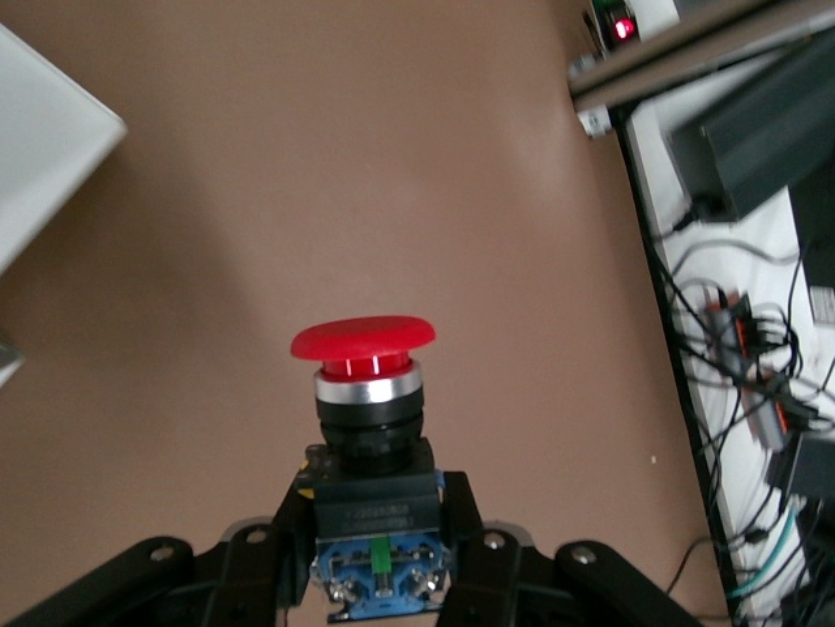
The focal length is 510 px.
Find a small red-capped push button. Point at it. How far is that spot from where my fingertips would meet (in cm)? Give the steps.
Where the fingertips would meet: pixel (387, 499), depth ≈ 16.4 cm
Small red-capped push button: pixel (358, 349), depth ≈ 12.5 cm
Forward = object depth - fingertip depth = 12.5 - 16.4 = -3.9 cm
Right of the fingertips ≈ -0.5 cm
Down from the fingertips ≈ -5.1 cm
Straight-line distance = √(forward² + right² + down²) = √((-3.9)² + (-0.5)² + (-5.1)²) = 6.4 cm
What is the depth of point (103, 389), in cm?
43.6
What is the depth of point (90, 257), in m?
0.42
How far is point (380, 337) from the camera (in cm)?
12.8
